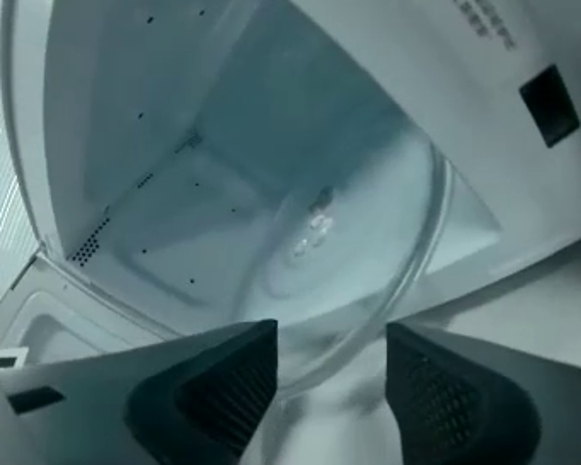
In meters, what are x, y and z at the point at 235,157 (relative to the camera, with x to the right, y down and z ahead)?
(-0.085, -0.112, 0.382)

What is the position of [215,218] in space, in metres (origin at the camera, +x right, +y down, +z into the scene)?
(-0.107, -0.018, 0.367)

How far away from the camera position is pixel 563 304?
75mm

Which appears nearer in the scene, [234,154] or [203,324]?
[203,324]

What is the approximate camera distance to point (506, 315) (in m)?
0.097

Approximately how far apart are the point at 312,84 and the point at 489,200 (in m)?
0.261

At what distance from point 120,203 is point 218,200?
0.135m

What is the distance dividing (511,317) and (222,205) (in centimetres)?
36.1

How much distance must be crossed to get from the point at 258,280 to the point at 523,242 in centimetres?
23.9

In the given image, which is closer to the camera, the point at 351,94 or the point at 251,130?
the point at 351,94

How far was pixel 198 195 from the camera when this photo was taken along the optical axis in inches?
14.38

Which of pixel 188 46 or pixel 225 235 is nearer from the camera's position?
pixel 188 46

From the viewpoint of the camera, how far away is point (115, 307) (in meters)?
0.232

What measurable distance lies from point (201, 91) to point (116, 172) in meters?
0.146

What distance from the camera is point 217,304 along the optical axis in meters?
0.297

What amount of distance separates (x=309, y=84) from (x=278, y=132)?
3.16 inches

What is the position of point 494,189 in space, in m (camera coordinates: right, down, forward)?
(0.067, -0.013, 0.068)

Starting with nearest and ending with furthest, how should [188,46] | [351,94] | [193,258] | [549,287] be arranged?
1. [549,287]
2. [188,46]
3. [351,94]
4. [193,258]

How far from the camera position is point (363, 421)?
0.128 metres

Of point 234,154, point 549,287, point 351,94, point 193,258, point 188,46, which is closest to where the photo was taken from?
point 549,287

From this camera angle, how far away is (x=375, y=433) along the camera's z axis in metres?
0.117

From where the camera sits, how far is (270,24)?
23.0 cm

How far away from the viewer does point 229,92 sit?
1.003ft
